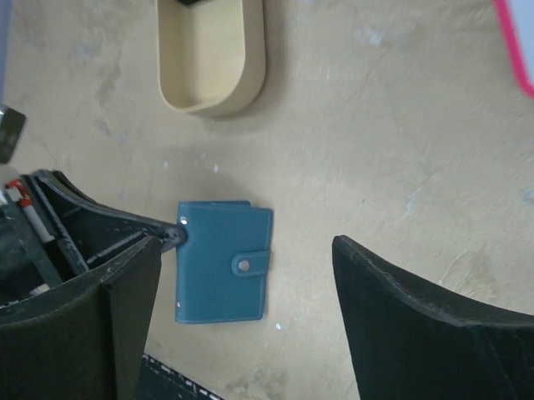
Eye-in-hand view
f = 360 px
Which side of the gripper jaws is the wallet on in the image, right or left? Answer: left
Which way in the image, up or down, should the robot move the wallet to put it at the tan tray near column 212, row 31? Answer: up
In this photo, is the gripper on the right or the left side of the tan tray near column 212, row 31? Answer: right
